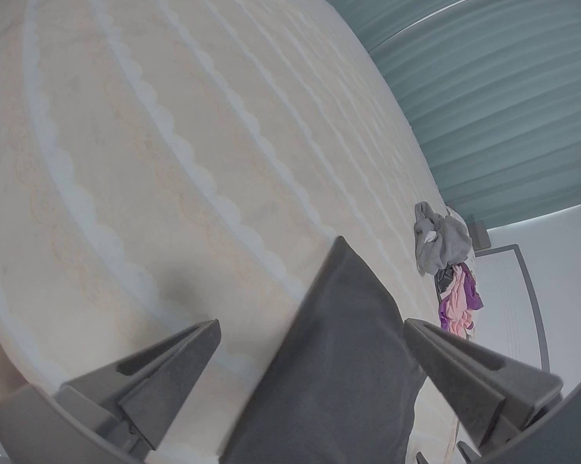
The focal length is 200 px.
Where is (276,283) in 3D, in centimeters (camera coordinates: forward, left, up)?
(16.2, 1.2, -4.2)

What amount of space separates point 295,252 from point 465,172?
1.701m

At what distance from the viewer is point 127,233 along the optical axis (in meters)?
0.101

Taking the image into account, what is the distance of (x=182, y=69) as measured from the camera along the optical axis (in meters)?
0.141

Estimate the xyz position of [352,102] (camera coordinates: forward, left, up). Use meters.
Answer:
(0.378, -0.129, 0.282)

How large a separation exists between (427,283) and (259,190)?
0.495 meters

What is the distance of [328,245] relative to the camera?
0.215 metres

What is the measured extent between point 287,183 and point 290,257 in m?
0.073

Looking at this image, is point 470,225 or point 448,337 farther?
point 470,225

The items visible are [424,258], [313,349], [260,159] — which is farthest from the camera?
[424,258]

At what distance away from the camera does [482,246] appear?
1128mm

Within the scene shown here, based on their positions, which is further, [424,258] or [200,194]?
[424,258]

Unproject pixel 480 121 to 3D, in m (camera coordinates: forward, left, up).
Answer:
(0.898, -1.275, 0.757)

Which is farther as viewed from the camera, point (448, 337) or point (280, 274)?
point (280, 274)

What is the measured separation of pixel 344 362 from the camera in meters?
0.173

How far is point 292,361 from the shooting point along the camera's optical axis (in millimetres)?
139

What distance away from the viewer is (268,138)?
194 mm

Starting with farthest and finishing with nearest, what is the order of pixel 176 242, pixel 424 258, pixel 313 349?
pixel 424 258 > pixel 313 349 > pixel 176 242

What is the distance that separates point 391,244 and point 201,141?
32.2cm

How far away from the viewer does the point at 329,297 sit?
0.590 ft

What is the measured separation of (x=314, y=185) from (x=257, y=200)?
81 millimetres

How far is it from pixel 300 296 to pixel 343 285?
51mm

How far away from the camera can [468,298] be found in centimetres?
46.2
